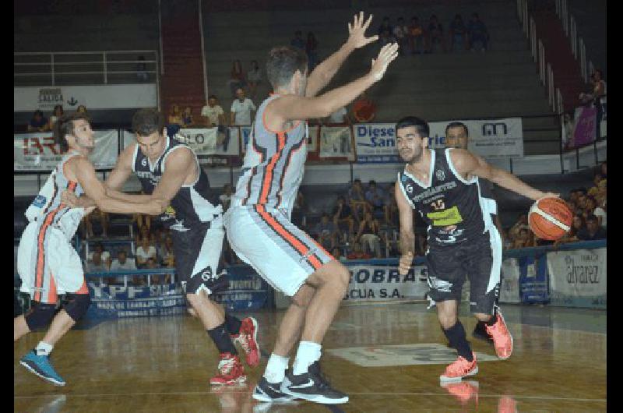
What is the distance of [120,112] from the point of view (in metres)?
22.9

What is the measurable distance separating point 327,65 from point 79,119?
2.10 meters

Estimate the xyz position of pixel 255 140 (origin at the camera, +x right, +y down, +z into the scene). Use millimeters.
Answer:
(-353, -412, 5207)

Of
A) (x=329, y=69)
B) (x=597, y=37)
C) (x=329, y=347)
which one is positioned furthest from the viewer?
(x=597, y=37)

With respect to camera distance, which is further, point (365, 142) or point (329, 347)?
point (365, 142)

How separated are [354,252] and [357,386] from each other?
1207 centimetres

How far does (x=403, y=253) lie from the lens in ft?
21.5

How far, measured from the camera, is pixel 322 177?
67.3ft

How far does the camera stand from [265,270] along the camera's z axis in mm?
5141

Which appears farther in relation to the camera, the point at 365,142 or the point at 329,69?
the point at 365,142

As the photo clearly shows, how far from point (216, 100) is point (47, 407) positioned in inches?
598

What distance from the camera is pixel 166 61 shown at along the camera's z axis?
25062 mm

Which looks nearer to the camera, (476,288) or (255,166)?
(255,166)

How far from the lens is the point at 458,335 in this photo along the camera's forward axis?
6.35 metres

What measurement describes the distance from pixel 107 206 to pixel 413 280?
40.2ft

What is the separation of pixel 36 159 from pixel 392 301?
8594mm

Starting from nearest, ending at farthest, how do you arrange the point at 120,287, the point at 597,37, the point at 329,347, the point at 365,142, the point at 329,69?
1. the point at 329,69
2. the point at 329,347
3. the point at 120,287
4. the point at 365,142
5. the point at 597,37

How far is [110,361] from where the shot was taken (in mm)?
8180

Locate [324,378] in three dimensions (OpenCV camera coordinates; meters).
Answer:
(0.08, 1.07, 5.17)

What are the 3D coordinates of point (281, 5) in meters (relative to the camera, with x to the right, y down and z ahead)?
(-0.97, -6.48, 26.80)

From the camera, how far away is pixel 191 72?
24.7 m

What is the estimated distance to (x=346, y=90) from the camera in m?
4.58

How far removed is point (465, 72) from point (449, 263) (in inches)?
721
